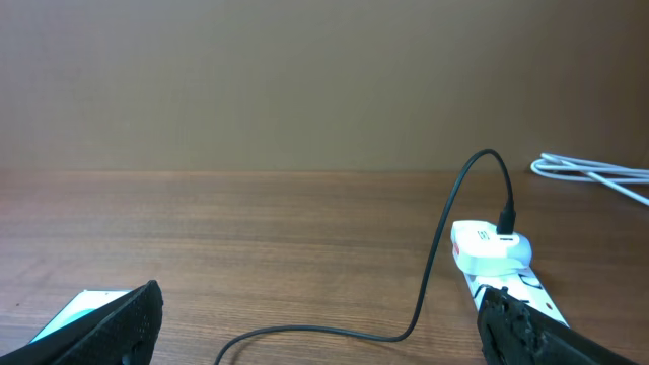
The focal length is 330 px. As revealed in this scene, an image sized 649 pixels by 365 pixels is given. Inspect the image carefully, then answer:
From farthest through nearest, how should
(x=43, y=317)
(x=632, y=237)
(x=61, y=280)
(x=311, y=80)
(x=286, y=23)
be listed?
(x=311, y=80), (x=286, y=23), (x=632, y=237), (x=61, y=280), (x=43, y=317)

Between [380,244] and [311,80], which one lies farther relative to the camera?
[311,80]

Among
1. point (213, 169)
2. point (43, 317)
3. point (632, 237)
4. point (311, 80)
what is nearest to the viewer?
point (43, 317)

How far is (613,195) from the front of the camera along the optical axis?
52.5 cm

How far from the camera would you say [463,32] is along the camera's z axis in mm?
522

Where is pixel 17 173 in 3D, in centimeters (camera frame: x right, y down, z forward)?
(-65.4, -1.7, 70.2)

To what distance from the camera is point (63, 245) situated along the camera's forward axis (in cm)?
45.2

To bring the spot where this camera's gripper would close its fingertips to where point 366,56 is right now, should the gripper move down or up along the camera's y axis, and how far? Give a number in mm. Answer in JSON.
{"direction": "up", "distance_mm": 246}

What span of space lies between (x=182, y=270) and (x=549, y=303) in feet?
1.283

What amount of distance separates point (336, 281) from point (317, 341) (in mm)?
81

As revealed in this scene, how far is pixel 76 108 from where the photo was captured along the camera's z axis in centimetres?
64.1

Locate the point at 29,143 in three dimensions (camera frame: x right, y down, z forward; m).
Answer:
(-0.614, -0.081, 0.687)

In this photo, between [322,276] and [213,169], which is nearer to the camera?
[322,276]

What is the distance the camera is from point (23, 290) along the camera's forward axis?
375mm

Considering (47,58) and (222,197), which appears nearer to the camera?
(222,197)

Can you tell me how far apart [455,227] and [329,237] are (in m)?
0.162

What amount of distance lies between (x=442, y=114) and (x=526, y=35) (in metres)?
0.170

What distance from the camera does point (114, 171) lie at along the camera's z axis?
690 millimetres

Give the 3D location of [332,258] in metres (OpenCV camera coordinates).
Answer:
(0.013, 0.095, 0.407)

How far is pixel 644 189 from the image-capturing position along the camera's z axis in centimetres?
53.6

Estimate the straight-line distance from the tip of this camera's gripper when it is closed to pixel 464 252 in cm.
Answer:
28.0

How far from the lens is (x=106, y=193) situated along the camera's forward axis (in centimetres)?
60.0

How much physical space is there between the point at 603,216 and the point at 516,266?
0.869 ft

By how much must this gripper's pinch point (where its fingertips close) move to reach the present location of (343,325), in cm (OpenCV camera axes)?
(2.1, 10.3, 21.9)

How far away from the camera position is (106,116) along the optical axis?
0.642 meters

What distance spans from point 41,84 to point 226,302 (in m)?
0.607

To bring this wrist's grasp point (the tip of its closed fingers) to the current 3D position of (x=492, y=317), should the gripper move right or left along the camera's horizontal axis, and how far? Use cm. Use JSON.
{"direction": "right", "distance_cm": 4.6}
